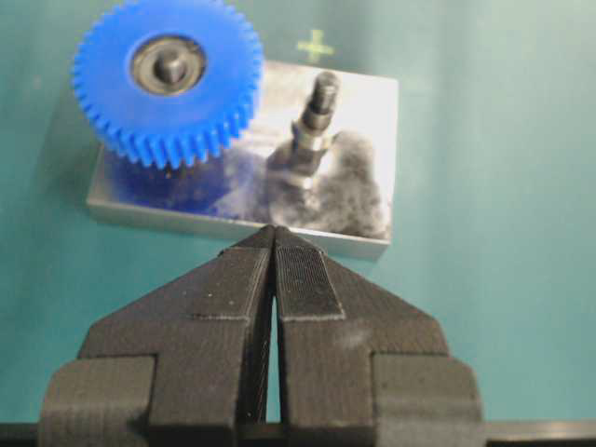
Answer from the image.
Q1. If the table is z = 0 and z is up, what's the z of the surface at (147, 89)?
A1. Roughly 6.6 centimetres.

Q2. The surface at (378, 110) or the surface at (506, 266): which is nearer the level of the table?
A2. The surface at (506, 266).

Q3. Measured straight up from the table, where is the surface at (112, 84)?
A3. Roughly 6.9 centimetres.

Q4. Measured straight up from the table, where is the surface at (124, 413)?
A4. Roughly 21.7 centimetres.

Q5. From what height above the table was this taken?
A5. Roughly 28.1 centimetres.

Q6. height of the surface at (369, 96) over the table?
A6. Roughly 2.1 centimetres.

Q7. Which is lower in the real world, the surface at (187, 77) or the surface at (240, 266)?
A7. The surface at (187, 77).

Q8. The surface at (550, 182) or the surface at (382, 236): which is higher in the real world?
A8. The surface at (382, 236).

